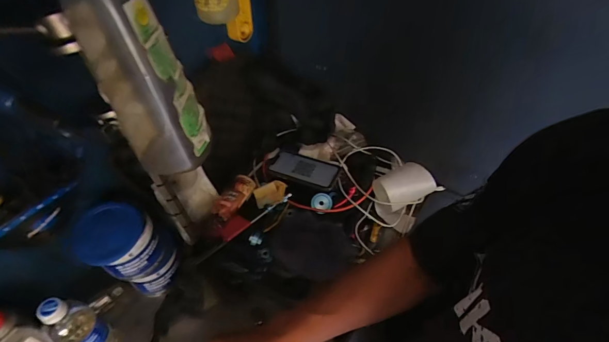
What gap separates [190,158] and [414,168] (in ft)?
1.808

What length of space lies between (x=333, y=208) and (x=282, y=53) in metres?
0.365

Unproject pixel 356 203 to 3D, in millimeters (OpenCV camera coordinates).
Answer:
(105, 65, 700)

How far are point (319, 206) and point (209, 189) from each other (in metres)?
0.224

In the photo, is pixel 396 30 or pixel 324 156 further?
pixel 324 156

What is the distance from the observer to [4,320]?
46.6 centimetres

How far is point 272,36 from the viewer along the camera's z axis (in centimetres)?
73.2

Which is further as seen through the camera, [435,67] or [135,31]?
[435,67]

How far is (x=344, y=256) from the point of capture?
0.604 m

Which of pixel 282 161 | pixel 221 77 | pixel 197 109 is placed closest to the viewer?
pixel 197 109

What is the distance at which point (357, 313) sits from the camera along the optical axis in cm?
45.6

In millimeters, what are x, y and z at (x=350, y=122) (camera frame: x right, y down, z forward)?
(105, -113, 805)

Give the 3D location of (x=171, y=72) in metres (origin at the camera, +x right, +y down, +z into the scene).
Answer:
(-0.097, -0.072, 0.255)

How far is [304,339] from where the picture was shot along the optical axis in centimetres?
44.2

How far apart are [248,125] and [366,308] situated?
45.8 cm

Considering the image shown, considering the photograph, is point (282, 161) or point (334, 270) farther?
point (282, 161)

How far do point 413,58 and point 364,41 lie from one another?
0.504 feet

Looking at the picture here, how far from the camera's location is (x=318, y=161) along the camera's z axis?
0.763 metres

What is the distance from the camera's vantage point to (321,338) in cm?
44.9

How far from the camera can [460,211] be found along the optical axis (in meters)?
0.373

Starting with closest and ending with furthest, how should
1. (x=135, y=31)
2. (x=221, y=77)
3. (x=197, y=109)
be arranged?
(x=135, y=31) → (x=197, y=109) → (x=221, y=77)

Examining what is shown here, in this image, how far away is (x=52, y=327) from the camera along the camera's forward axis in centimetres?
49.4

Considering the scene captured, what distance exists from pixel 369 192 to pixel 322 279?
21.2 cm
